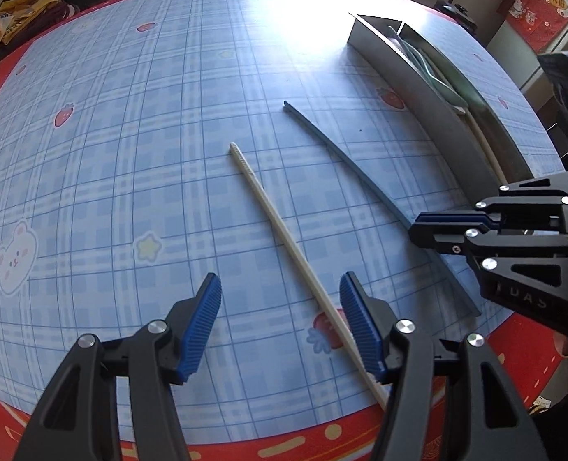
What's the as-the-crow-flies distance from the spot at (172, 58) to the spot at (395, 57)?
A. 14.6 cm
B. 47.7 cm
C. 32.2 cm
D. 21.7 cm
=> D
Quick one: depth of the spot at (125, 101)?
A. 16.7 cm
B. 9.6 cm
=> A
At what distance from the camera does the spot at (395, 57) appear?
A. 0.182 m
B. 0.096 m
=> A
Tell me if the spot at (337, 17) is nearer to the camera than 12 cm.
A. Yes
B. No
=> B
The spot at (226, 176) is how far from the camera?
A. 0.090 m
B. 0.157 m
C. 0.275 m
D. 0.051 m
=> B
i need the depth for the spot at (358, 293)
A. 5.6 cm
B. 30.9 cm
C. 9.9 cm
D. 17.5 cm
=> C
